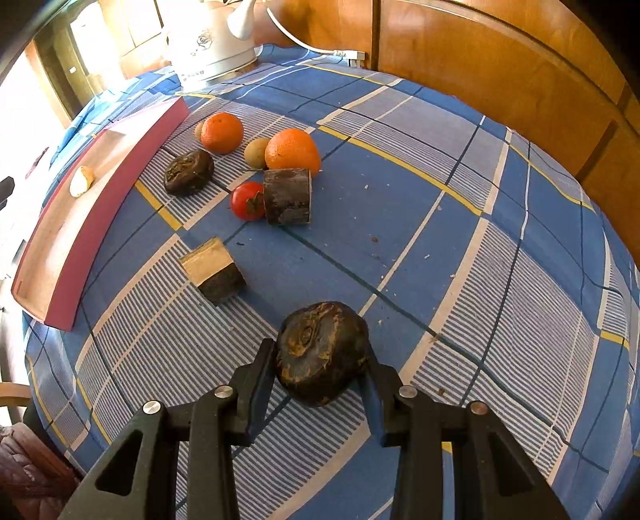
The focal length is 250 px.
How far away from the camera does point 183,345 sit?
126 millimetres

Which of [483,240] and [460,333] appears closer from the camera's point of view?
[460,333]

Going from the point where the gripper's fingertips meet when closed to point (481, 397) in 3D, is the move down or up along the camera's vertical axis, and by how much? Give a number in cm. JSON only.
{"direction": "down", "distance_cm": 3.1}

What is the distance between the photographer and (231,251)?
5.94 inches

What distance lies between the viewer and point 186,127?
22.0 centimetres

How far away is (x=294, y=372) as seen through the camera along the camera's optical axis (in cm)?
9.4

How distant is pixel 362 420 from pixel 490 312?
0.337 ft

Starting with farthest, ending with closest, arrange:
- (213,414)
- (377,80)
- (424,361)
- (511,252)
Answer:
(377,80) → (511,252) → (424,361) → (213,414)

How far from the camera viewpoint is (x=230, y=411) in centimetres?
7.0

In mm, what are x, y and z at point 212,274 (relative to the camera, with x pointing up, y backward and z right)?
(3, -113, -50)

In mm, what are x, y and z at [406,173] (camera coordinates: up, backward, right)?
(85, -174, 73)

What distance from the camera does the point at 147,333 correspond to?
0.418ft

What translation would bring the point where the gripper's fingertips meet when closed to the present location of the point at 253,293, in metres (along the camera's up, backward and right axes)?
(0.029, -0.010, -0.037)

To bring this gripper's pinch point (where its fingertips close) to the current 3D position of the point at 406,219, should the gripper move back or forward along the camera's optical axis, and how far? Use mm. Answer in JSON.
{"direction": "forward", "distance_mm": 27}

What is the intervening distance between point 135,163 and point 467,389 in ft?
1.080

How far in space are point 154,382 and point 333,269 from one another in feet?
0.428

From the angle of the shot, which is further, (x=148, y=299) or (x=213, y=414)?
(x=148, y=299)

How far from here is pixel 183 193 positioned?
0.540 ft

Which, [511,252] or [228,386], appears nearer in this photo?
[228,386]

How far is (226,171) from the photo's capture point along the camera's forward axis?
18.2cm

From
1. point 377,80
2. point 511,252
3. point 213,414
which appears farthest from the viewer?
point 377,80

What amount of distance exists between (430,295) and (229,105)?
0.302 m

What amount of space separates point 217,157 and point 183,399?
0.197 metres

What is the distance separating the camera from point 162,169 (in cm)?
19.0

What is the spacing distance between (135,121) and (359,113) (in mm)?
321

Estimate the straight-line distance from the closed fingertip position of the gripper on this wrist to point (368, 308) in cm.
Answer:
3.5

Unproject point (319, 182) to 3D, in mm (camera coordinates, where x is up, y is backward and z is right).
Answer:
(72, -173, 3)
